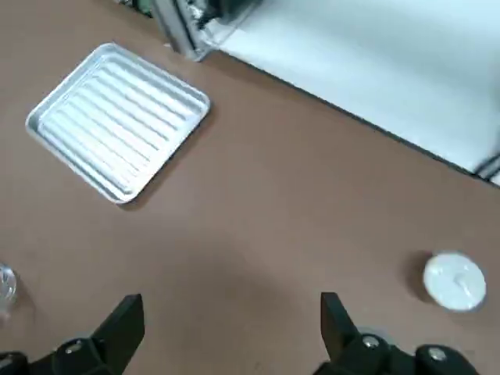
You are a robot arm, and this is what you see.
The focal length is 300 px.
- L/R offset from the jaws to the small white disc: right 20 centimetres
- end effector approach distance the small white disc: 12 centimetres
